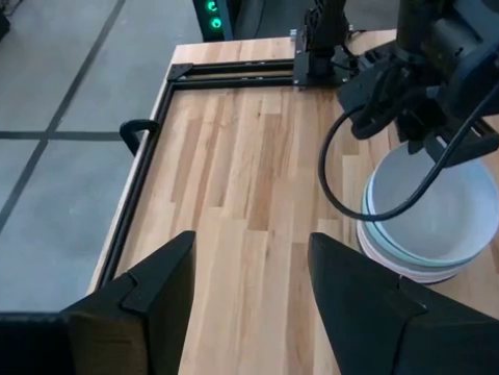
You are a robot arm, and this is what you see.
Estimate the left/right move needed to align the gripper with the white bowl at <444, 230>.
=> 276 millimeters to the right
Give the depth of the white bowl at <444, 230> relative to the camera.
=> 442 millimeters
